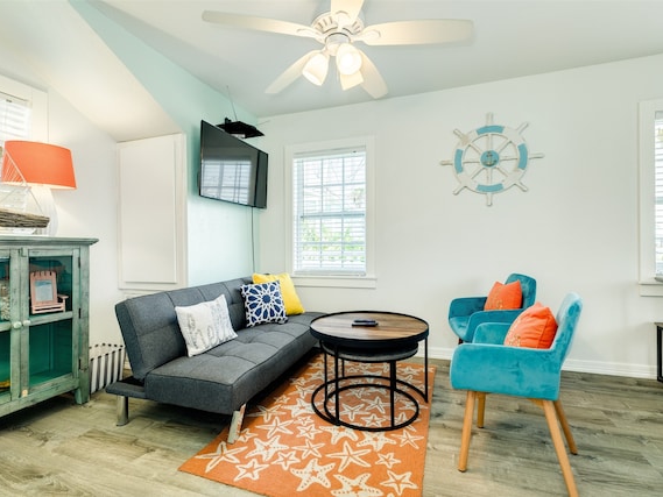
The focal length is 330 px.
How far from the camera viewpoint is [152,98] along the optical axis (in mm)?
2545

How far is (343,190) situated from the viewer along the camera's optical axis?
3.61 metres

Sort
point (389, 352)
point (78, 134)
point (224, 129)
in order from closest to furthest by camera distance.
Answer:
point (389, 352) < point (78, 134) < point (224, 129)

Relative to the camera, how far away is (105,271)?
9.48 ft

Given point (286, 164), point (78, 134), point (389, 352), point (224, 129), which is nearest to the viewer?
point (389, 352)

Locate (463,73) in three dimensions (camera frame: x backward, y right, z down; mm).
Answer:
(-2935, 1189, -1578)

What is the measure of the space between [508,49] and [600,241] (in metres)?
1.79

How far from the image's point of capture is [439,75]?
295cm

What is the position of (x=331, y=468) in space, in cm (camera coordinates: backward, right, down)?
(-162, 0, 109)

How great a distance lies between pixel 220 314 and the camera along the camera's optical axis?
7.97 feet

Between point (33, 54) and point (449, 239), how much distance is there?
3.62m

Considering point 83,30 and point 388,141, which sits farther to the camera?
point 388,141

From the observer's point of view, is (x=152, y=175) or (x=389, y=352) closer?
(x=389, y=352)

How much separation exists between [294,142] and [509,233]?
8.09 ft

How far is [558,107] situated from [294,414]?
3.36 meters

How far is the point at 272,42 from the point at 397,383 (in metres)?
2.82

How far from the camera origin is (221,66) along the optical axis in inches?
111

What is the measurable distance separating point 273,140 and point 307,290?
5.96ft

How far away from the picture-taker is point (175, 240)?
113 inches

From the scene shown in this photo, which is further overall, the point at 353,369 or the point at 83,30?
the point at 353,369

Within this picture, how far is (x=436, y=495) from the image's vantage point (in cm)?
145

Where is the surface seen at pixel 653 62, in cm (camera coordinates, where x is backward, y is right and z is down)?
(-269, 266, -154)

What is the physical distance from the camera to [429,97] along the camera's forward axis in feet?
10.7
